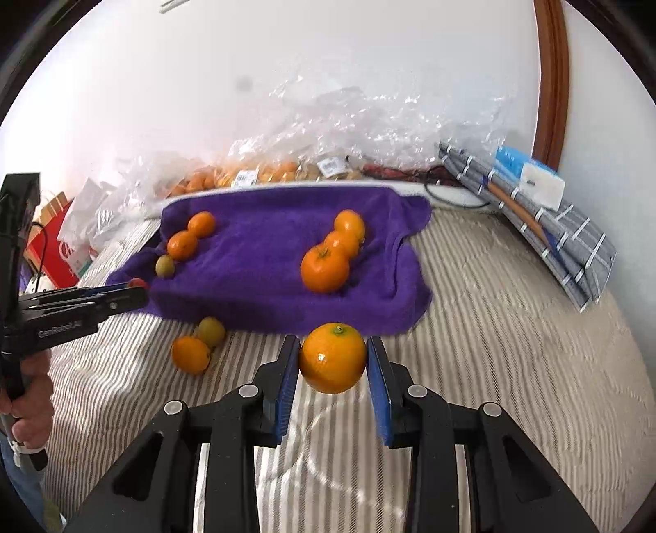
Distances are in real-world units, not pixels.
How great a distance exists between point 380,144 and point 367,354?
38.5 centimetres

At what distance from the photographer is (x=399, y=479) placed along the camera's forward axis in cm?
11.9

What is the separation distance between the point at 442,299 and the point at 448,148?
251 mm

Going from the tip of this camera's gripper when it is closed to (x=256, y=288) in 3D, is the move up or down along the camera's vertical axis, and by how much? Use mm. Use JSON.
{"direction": "up", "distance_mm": 27}

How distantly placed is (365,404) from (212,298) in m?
0.148

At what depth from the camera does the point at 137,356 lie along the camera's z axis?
193mm

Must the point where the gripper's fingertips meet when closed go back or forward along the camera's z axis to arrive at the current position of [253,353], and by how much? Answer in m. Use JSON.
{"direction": "forward", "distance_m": 0.068}

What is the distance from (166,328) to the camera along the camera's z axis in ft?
0.718

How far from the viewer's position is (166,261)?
0.846 feet

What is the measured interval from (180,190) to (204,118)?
0.176 m

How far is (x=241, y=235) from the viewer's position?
1.033 ft

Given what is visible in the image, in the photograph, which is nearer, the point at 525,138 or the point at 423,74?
the point at 423,74

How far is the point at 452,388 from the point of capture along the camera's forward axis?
0.161 metres

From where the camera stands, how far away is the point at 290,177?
1.321ft

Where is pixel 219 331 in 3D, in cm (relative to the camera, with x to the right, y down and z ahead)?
(-9.8, 4.5, 19.9)

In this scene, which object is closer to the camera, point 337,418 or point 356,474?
point 356,474

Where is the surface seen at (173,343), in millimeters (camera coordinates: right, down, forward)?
(-132, 54, 175)

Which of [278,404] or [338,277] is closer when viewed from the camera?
[278,404]

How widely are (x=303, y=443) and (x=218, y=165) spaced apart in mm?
518

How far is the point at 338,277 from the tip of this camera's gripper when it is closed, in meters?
0.090

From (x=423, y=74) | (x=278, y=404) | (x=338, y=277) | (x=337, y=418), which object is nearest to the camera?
(x=278, y=404)

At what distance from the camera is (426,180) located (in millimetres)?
348

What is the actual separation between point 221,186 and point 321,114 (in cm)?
23.6

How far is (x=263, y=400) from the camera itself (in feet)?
0.241

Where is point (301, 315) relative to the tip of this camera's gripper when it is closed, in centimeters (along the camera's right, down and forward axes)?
(-2.5, -0.8, 6.2)

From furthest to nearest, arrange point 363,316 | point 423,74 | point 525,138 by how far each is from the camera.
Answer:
point 525,138 → point 423,74 → point 363,316

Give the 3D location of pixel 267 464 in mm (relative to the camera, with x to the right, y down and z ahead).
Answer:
(-44, 124, 131)
